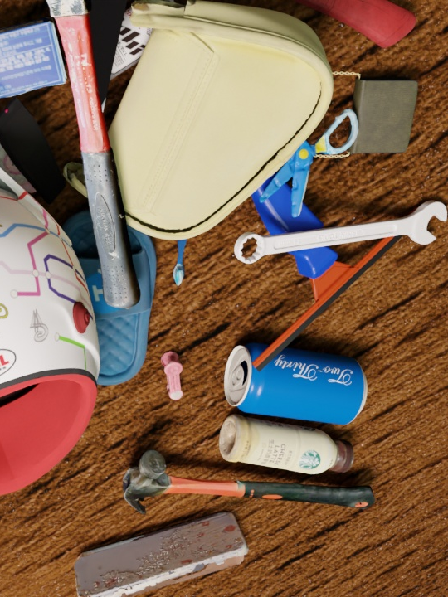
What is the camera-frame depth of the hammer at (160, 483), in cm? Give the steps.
Edge pixels: (123, 494), (369, 487)
Actual size across the line of sight: about 30.2 cm
Size in pixels = sqrt((369 - 123)^2 + (494 - 487)^2) = 246 px
Focal length: about 760 px
Depth = focal length * actual size / size in pixels = 760 * 30.2 / 246 = 93.3 cm
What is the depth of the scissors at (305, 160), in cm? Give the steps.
Edge pixels: (357, 118), (291, 206)
Actual size across the line of sight: about 10.8 cm
Size in pixels = sqrt((357 - 291)^2 + (206 - 118)^2) = 110 px
Depth = focal length * actual size / size in pixels = 760 * 10.8 / 110 = 74.6 cm
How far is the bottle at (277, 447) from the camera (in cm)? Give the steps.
Edge pixels: (219, 435), (353, 459)
Actual size across the line of sight: about 16.5 cm
Size in pixels = sqrt((353 - 219)^2 + (459 - 435)^2) = 136 px
Depth = focal length * actual size / size in pixels = 760 * 16.5 / 136 = 92.2 cm
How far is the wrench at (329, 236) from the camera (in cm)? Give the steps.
Edge pixels: (235, 256), (447, 219)
Actual size across the line of sight: about 22.0 cm
Size in pixels = sqrt((447 - 235)^2 + (256 - 219)^2) = 215 px
Depth = focal length * actual size / size in pixels = 760 * 22.0 / 215 = 77.8 cm
